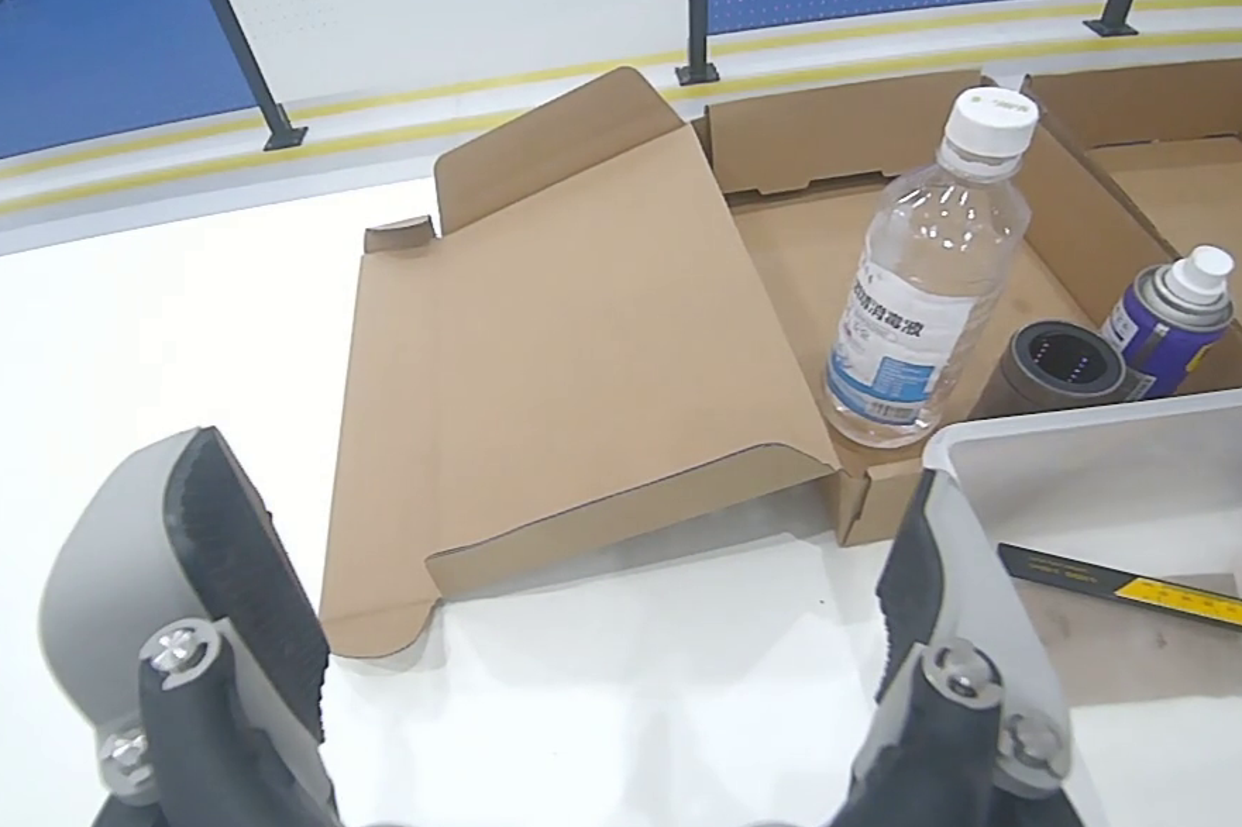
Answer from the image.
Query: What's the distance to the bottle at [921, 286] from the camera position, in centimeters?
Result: 28.9 centimeters
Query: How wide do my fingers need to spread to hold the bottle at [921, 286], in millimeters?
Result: 63 millimeters
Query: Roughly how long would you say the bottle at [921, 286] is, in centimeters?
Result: 18.2 centimeters
